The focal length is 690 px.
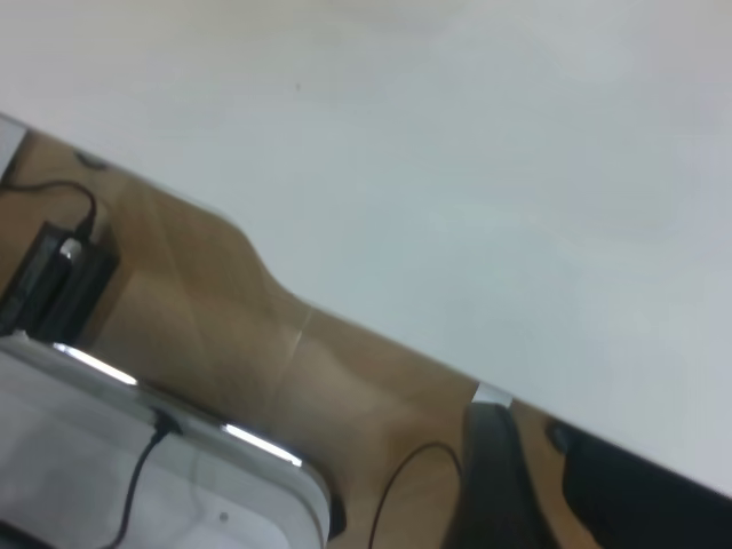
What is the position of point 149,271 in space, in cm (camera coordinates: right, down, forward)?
(-31.6, -1.3, 104.9)

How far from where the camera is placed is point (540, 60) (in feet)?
1.312

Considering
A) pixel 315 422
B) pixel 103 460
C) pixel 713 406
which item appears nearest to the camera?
pixel 713 406

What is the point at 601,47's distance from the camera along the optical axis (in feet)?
1.313

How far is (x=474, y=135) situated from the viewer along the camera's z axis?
15.54 inches

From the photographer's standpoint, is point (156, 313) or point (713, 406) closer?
point (713, 406)

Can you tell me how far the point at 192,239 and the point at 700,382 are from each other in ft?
2.683

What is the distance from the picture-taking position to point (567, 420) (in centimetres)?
37.3

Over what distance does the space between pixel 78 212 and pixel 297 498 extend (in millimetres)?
615

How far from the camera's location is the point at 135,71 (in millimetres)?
403

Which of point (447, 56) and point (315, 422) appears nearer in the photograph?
point (447, 56)

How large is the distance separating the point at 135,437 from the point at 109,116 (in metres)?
0.376

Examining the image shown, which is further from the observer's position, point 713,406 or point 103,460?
point 103,460

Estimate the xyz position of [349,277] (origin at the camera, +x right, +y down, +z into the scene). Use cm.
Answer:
(-0.6, -0.2, 38.4)

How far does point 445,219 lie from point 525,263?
0.050 meters

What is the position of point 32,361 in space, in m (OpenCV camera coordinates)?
(-0.331, 0.083, 0.711)

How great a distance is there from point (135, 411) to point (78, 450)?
6.2cm

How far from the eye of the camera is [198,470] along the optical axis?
669 millimetres

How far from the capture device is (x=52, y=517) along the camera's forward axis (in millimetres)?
659

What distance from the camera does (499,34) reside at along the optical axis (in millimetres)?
402

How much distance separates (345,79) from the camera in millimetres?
400

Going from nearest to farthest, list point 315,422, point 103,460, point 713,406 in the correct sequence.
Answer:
point 713,406 → point 103,460 → point 315,422

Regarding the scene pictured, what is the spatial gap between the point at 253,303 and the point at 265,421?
0.573ft
